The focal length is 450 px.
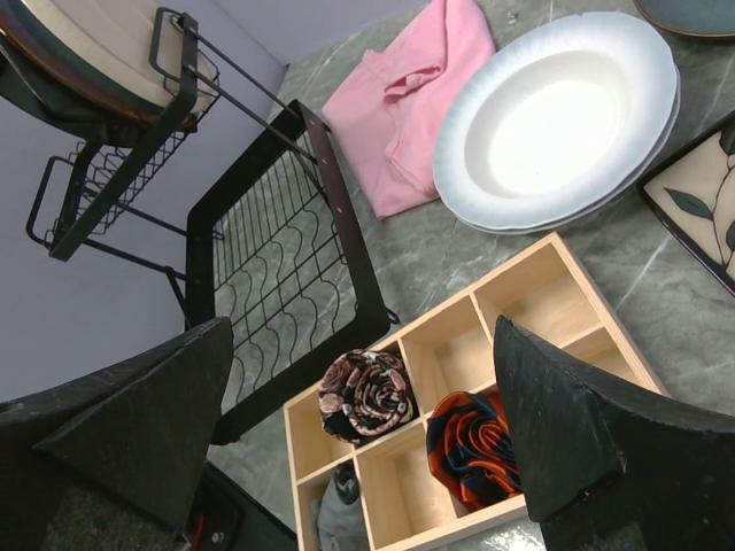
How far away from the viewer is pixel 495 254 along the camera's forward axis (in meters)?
0.423

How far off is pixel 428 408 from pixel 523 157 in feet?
0.793

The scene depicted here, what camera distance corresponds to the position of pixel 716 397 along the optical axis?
0.280 metres

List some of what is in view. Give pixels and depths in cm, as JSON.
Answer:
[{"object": "wooden tray", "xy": [415, 487], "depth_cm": 38.3}]

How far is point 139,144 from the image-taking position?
432mm

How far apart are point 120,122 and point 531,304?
1.340 ft

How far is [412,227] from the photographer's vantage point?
1.659ft

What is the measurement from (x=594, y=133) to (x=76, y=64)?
1.431 feet

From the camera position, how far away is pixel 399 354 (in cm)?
39.3

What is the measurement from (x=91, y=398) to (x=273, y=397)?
0.416 metres

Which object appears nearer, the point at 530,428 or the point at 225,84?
the point at 530,428

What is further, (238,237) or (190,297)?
(238,237)

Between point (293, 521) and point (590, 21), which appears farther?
point (293, 521)

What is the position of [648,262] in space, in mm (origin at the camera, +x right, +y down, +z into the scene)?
(203, -8, 334)

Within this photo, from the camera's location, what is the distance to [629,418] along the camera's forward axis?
0.224 ft

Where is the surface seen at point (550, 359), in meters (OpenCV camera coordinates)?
(0.040, 0.020, 0.103)

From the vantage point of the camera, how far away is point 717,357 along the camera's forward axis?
287 millimetres

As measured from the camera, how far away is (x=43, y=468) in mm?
66
